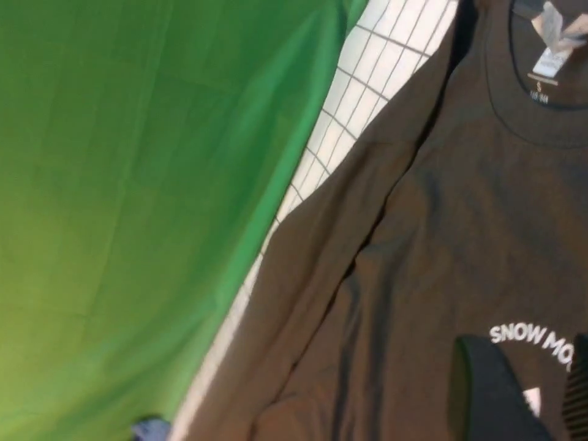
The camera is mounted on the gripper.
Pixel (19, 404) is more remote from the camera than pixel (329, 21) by 0.133 m.
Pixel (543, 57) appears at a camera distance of 0.348 m.
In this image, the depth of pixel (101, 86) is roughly 0.608 m.
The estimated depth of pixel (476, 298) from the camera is 0.334 m.
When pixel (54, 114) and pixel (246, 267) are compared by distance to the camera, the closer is pixel (54, 114).
